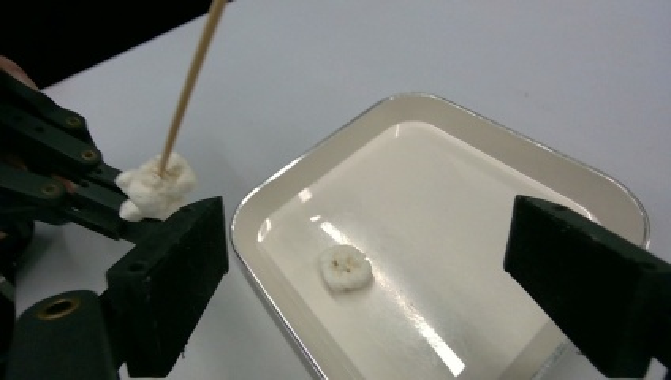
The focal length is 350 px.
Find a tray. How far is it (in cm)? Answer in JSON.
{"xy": [507, 138], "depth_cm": 18.6}
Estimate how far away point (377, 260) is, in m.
0.172
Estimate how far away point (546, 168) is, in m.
0.174
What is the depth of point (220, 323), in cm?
16.9
